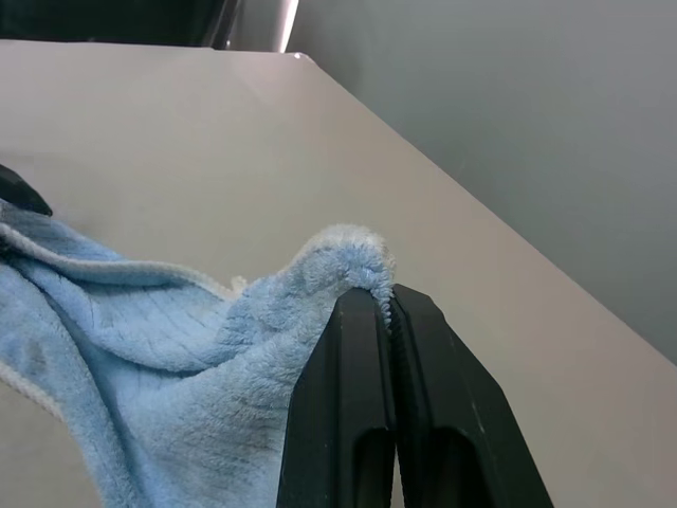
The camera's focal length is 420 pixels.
1. How far away does point (419,487) sit from the point where this was shot? Use meters. Tell me briefly.
Somewhere near 0.064 m.
2. How far away does point (453,364) sit from the point where this was shot? Use meters. Tell me briefly.
Somewhere near 0.069 m.
3. How far away does point (33,333) sit from the point where this was shot? Use meters. Tell me briefly.
Somewhere near 0.215 m.
4. How far away does point (35,398) sit from the point where this was shot? Use meters. Tell me briefly.
Somewhere near 0.209 m.
5. How far away does point (32,298) sit from the point where this was shot? Use meters. Tell me briefly.
Somewhere near 0.229 m.
6. How far away does point (75,232) sit from the point where this was shot? Use meters. Tell me briefly.
Somewhere near 0.302 m.
7. Point (430,324) — depth? Use meters. Tell me briefly.
The camera is 0.077 m from point (430,324).
